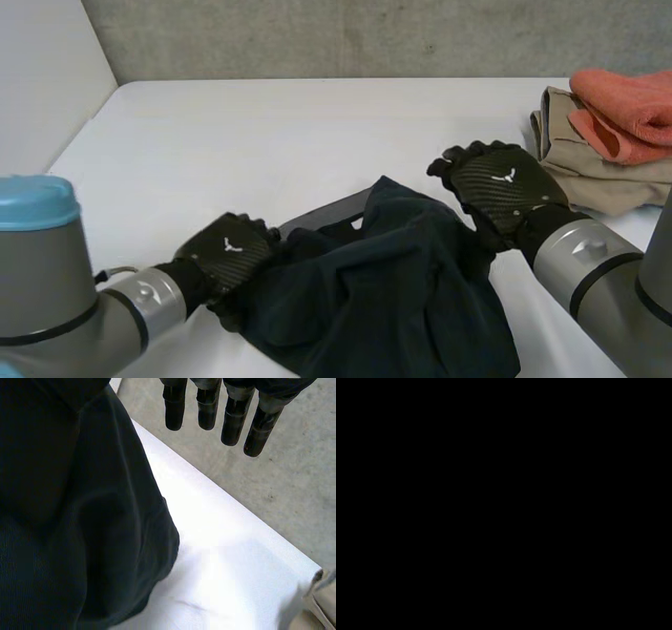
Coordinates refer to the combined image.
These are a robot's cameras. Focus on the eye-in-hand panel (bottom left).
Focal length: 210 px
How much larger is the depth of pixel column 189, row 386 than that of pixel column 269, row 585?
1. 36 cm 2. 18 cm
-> 1
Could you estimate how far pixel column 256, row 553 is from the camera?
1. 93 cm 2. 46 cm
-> 2
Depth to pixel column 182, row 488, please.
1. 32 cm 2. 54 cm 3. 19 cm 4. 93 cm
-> 2
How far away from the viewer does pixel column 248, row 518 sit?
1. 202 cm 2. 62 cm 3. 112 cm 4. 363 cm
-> 2
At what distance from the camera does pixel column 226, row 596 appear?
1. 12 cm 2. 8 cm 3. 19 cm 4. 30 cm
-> 4
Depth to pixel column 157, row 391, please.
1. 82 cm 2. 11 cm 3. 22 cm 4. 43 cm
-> 1
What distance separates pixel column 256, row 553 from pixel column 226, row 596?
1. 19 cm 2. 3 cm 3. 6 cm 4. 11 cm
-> 1
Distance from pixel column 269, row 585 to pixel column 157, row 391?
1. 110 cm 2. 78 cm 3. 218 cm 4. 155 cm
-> 2
